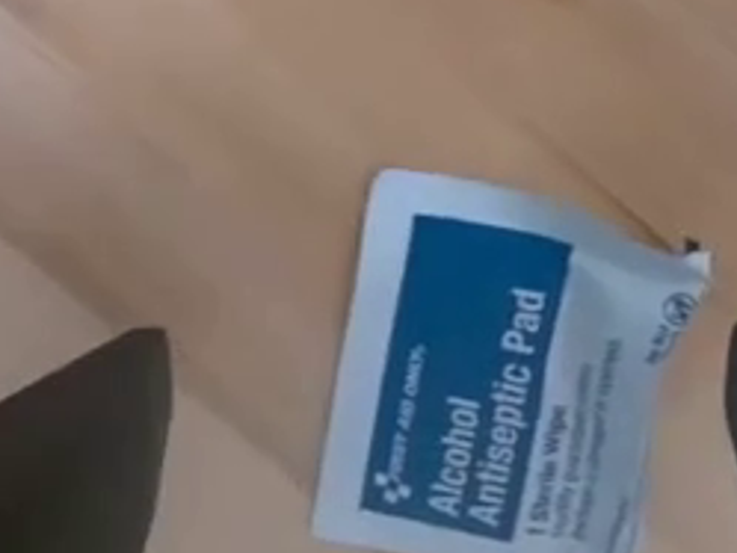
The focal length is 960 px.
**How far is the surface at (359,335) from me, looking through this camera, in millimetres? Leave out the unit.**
119

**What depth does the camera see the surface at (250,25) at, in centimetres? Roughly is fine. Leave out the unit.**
11

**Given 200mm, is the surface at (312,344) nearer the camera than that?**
Yes.

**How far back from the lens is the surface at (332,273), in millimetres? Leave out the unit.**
117

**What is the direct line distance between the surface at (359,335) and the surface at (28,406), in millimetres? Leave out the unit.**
47

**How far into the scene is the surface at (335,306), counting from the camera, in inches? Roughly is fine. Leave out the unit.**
5

